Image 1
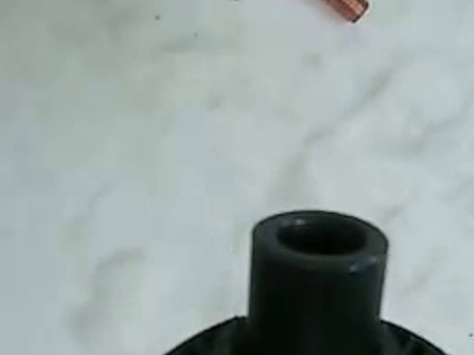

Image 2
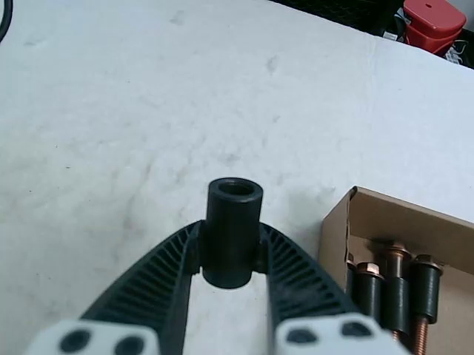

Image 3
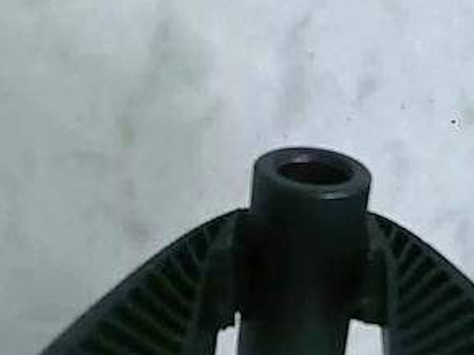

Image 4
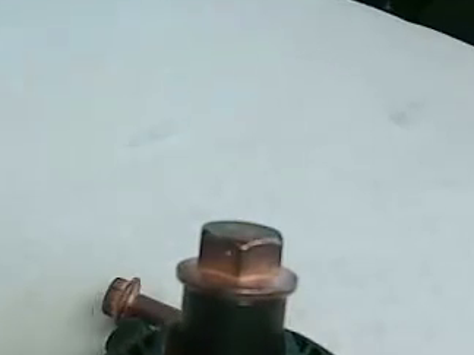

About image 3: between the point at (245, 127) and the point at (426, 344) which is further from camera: the point at (245, 127)
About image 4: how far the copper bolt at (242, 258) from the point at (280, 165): 23.4 cm
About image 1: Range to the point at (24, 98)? 25.7 cm
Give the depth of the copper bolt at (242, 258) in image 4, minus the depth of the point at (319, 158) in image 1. -15.5 cm
